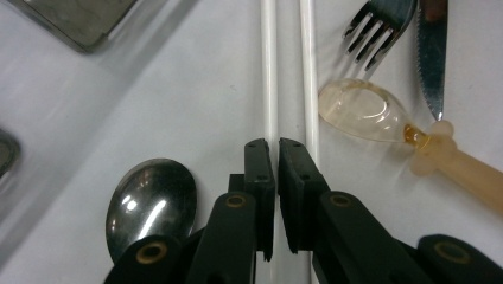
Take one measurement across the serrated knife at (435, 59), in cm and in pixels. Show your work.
Actual size ≈ 1.3 cm
Opposite edges: (418, 59), (446, 60)
Size in the image = sqrt((446 - 418)^2 + (60 - 59)^2) = 28 px
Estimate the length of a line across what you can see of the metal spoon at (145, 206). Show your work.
Actual size ≈ 3.7 cm
Opposite edges: (107, 219), (194, 190)
Size in the image = sqrt((194 - 107)^2 + (219 - 190)^2) = 92 px
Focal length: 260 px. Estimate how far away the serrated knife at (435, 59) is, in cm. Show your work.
Depth = focal length * actual size / size in the image = 260 * 1.3 / 28 = 12.1 cm
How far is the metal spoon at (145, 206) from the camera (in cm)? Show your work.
Depth = focal length * actual size / size in the image = 260 * 3.7 / 92 = 10.5 cm
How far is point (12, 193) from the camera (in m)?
0.116
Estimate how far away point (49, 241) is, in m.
0.114
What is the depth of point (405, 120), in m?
0.113
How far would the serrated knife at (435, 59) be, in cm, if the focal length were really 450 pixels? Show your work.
Depth = focal length * actual size / size in the image = 450 * 1.3 / 28 = 20.9 cm
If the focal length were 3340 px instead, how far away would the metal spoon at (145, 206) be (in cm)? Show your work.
Depth = focal length * actual size / size in the image = 3340 * 3.7 / 92 = 134.3 cm
